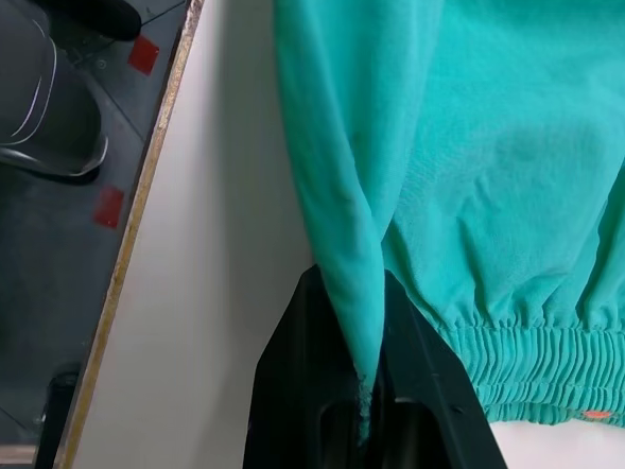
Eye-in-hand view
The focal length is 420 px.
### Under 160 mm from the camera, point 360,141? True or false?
True

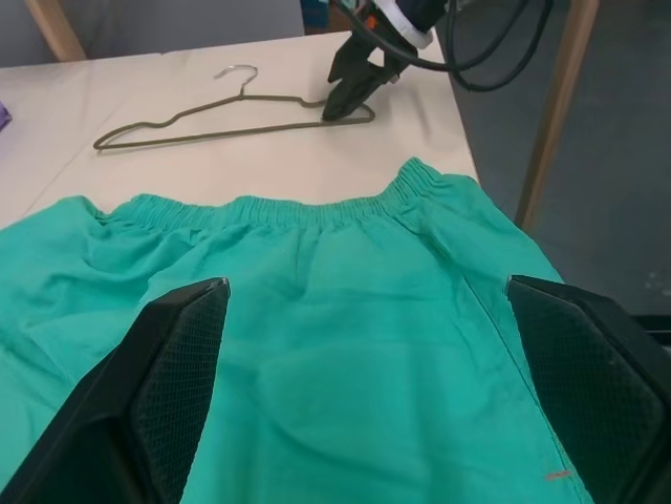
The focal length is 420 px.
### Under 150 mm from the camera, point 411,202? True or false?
False

